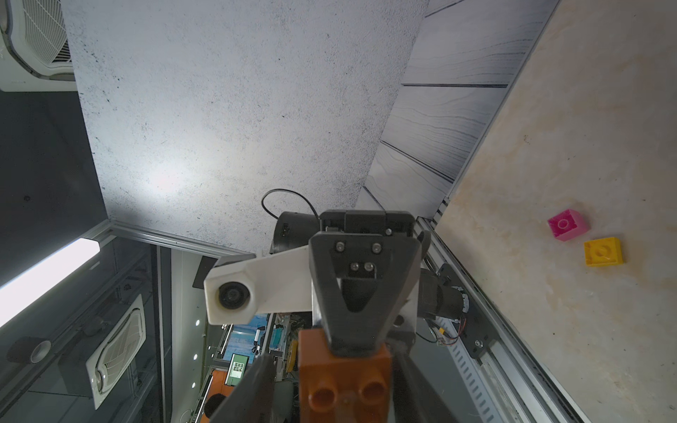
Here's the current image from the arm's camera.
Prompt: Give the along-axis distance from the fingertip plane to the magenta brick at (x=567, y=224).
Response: About 243 millimetres along the axis.

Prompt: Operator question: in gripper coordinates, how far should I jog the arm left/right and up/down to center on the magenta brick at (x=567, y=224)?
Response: It's 332 millimetres right and 63 millimetres down.

